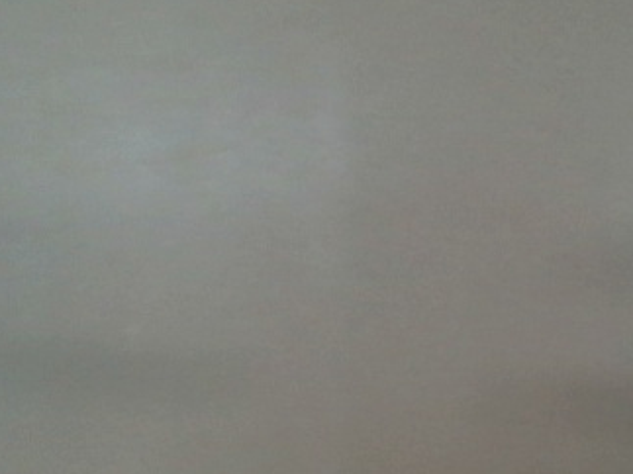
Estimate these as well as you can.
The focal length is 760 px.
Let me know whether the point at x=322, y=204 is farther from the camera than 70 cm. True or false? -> False
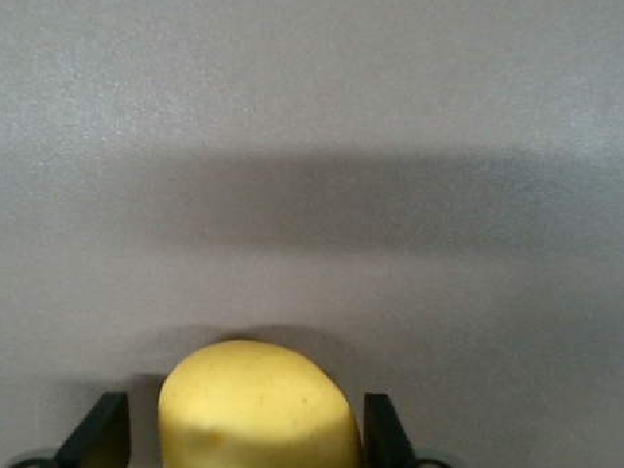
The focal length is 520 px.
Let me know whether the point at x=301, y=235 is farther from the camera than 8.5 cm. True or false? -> True
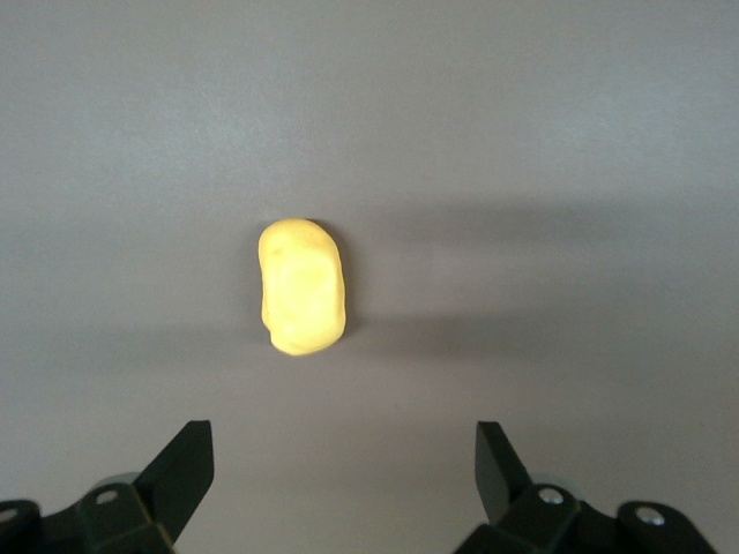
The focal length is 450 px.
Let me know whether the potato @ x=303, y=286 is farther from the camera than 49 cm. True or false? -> False
